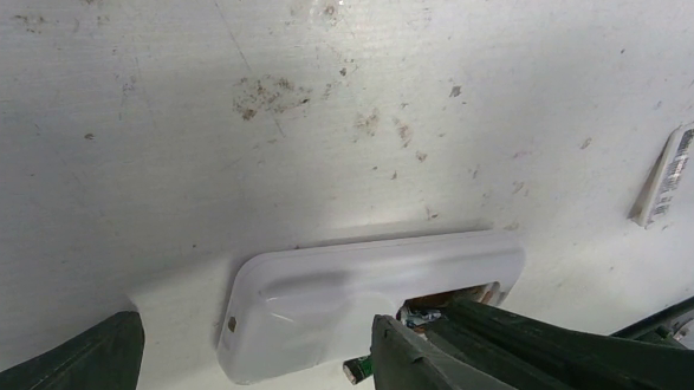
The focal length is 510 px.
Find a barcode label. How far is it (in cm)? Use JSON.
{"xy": [663, 175], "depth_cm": 25.9}
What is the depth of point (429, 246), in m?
0.18
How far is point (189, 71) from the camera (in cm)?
11.3
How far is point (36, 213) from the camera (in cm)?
11.6
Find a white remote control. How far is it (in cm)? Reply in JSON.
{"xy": [342, 304], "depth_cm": 16.3}
